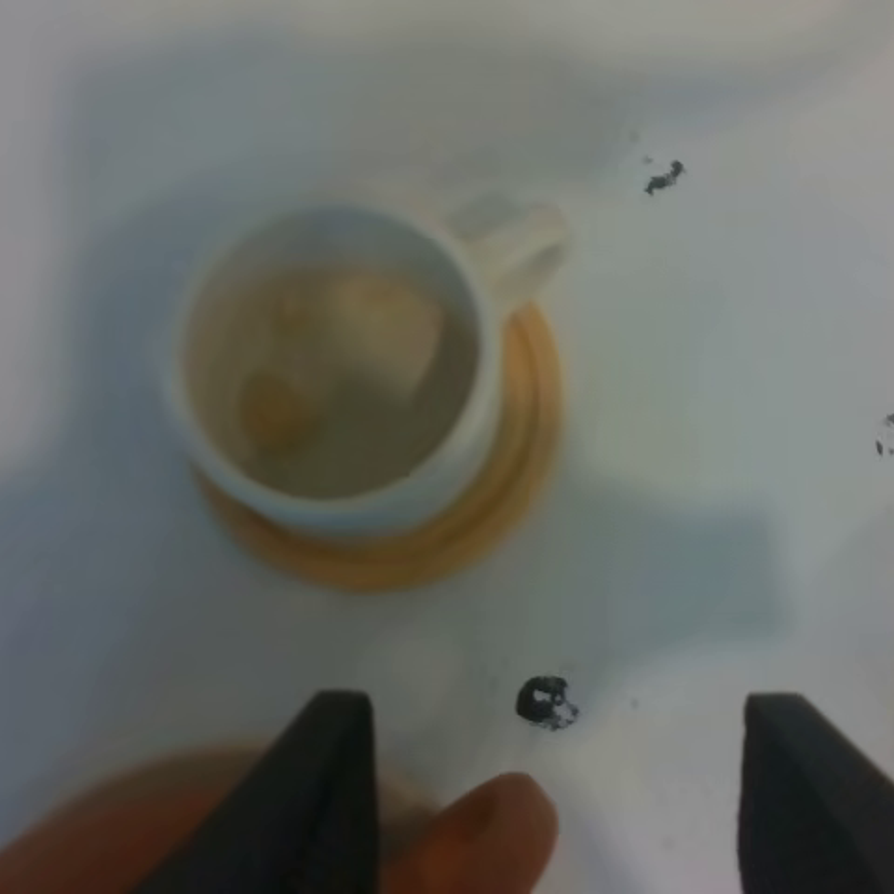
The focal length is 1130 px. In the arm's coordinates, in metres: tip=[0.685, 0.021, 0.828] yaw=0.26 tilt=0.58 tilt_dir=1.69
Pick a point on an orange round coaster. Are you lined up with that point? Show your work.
Orange round coaster: pixel (520, 429)
Spot straight below the gripper: (512, 692)
Gap right in the image ~ 0.002 m
Gap up in the image ~ 0.050 m
Image right, in the arm's axes = (cos(yaw), sin(yaw)) = (cos(0.26), sin(0.26)) = (0.966, 0.257)
Image up, in the arm's axes = (-sin(yaw), cos(yaw)) = (-0.257, 0.966)
Move = gap right * image right + gap up * image up = 0.002 * (0.966, 0.257) + 0.050 * (-0.257, 0.966) = (-0.011, 0.049) m
Goal = tip + move = (0.685, 0.021) + (-0.011, 0.049) = (0.674, 0.070) m
Length of the move = sqrt((-0.011)**2 + 0.049**2) = 0.050 m
Lined up (within 0.02 m)? 0.050 >= 0.02, so no
